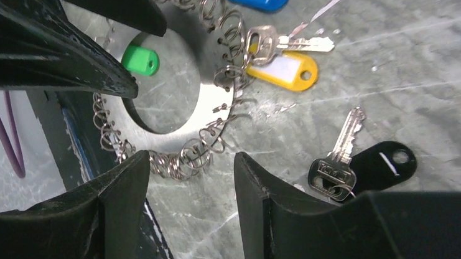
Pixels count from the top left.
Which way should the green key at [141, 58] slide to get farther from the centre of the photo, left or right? Left.
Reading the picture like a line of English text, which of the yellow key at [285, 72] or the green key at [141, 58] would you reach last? The yellow key.
